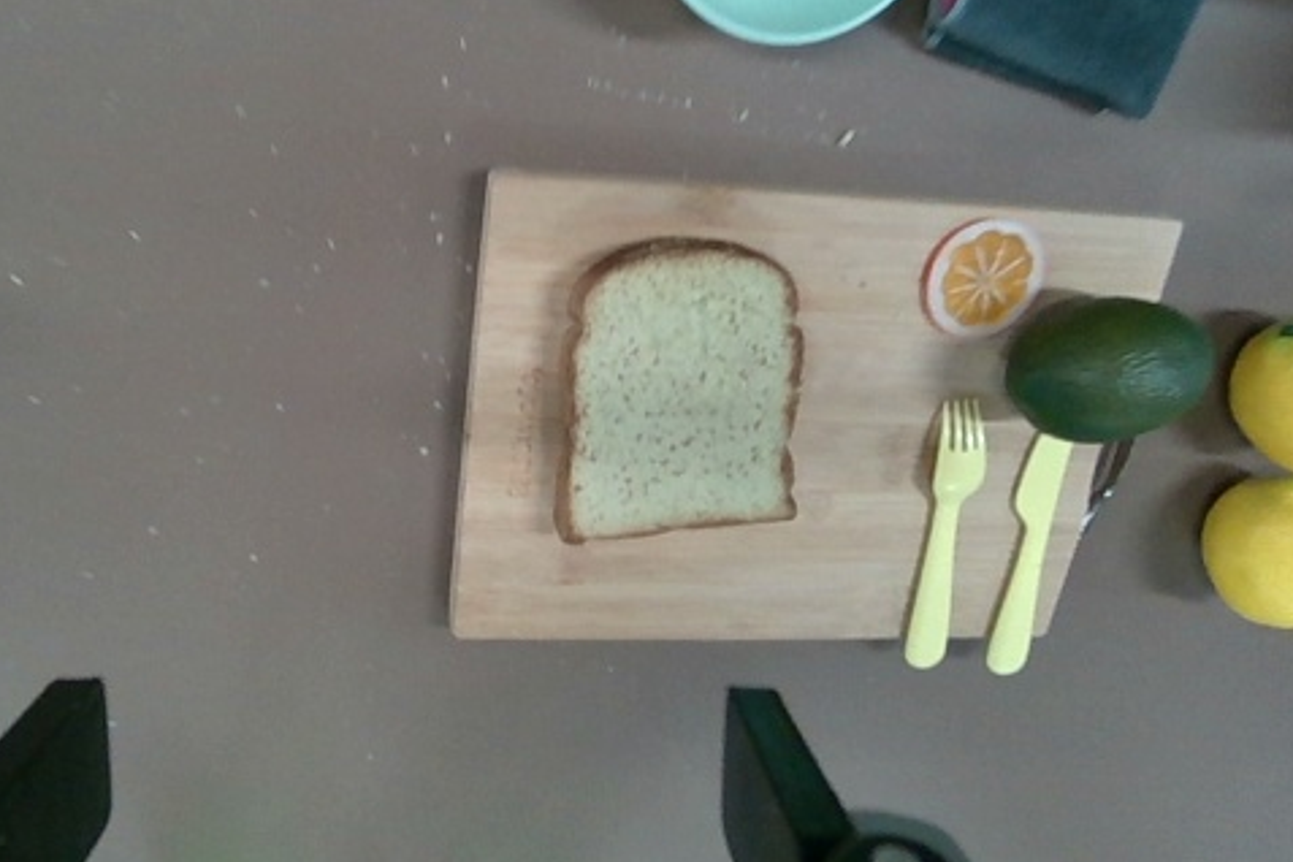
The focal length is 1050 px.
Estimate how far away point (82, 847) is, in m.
0.14
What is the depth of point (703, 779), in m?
0.60
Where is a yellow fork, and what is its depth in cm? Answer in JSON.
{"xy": [960, 459], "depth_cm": 51.0}
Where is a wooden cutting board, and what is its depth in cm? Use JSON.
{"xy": [828, 570], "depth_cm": 54.0}
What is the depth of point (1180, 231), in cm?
49.2
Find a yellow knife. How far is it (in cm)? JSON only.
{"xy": [1044, 467], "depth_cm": 52.7}
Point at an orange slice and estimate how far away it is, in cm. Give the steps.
Position in the image: (985, 269)
Opposite edges: (983, 220), (983, 334)
Size in pixels = 334 - 220 = 114 px
True size ≈ 5.5 cm
Distance = focal length · true size / size in pixels = 1050 · 5.5 / 114 = 50.7 cm
